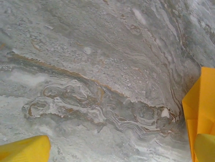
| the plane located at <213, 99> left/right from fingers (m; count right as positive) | +0.170 |
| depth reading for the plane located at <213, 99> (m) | 0.263 |
